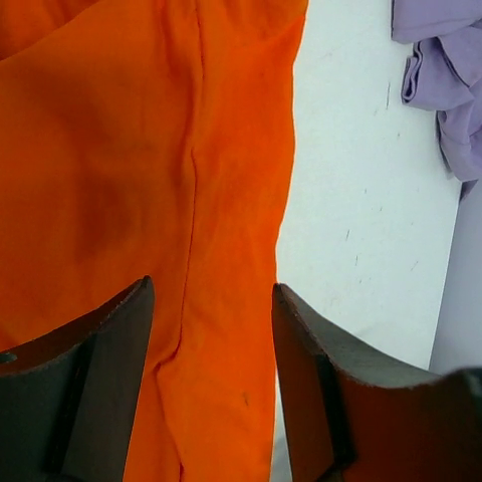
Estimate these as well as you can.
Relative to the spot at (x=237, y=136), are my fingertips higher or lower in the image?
Lower.
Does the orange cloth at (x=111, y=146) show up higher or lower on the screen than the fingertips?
Higher.
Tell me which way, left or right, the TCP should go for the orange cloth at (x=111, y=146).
Left.
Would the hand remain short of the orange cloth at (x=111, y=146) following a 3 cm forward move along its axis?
Yes.
